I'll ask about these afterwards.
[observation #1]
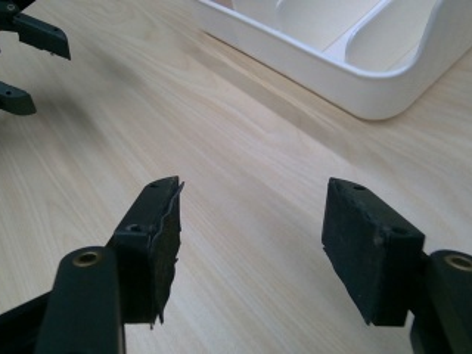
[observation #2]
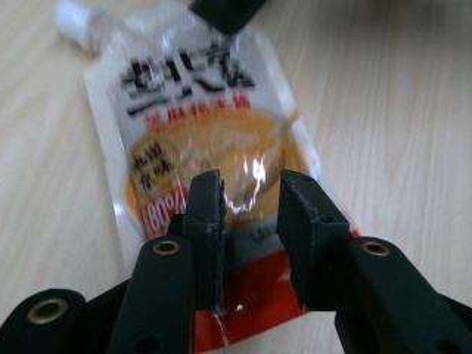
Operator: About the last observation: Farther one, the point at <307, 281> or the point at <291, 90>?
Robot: the point at <291, 90>
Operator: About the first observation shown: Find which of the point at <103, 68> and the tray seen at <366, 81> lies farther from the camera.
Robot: the point at <103, 68>
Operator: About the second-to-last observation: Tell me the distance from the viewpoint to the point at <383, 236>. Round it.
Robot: 7 cm
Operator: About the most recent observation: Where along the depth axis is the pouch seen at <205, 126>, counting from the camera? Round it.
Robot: 13 cm
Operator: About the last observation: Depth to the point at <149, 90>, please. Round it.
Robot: 14 cm
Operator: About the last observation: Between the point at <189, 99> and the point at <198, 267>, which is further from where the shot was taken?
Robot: the point at <189, 99>
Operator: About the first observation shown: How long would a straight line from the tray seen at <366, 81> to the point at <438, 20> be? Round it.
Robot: 4 cm
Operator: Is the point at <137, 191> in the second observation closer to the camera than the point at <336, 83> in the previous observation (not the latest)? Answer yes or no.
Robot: yes
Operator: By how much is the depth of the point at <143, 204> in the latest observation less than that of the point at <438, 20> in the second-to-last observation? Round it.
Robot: 2 cm
